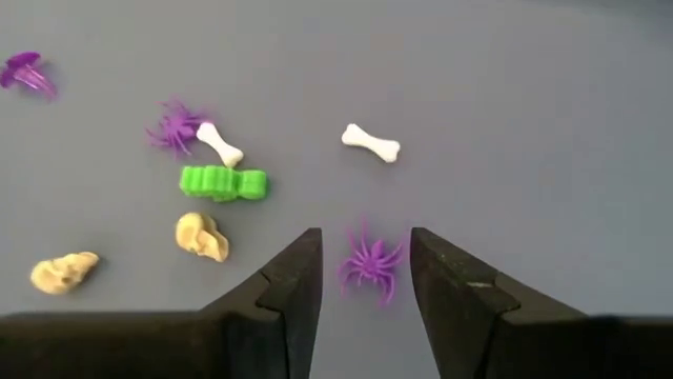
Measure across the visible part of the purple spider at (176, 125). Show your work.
Real span ~ 2.1 cm
Edges: (165, 147), (186, 108)
Span in the image = sqrt((186 - 165)**2 + (147 - 108)**2) = 44 px
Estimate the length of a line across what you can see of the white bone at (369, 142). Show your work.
Real span ~ 2.4 cm
Edges: (344, 132), (397, 154)
Span in the image = sqrt((397 - 344)**2 + (154 - 132)**2) = 57 px
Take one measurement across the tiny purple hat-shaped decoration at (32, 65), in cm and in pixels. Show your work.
Real span ~ 1.9 cm
Edges: (27, 86), (36, 51)
Span in the image = sqrt((36 - 27)**2 + (86 - 51)**2) = 36 px
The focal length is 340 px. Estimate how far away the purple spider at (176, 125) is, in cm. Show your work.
Depth = focal length * real span / span in the image = 340 * 2.1 / 44 = 16.2 cm
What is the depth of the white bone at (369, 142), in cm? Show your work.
Depth = focal length * real span / span in the image = 340 * 2.4 / 57 = 14.3 cm
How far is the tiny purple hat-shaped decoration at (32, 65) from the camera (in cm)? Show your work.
Depth = focal length * real span / span in the image = 340 * 1.9 / 36 = 17.9 cm
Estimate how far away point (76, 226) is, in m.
0.16
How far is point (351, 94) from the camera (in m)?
0.15
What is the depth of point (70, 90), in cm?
17.5
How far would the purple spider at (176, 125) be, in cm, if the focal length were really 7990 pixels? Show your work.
Depth = focal length * real span / span in the image = 7990 * 2.1 / 44 = 381.3 cm
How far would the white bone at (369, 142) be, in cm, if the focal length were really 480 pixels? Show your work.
Depth = focal length * real span / span in the image = 480 * 2.4 / 57 = 20.2 cm
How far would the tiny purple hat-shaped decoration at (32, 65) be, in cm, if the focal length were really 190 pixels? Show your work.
Depth = focal length * real span / span in the image = 190 * 1.9 / 36 = 10.0 cm
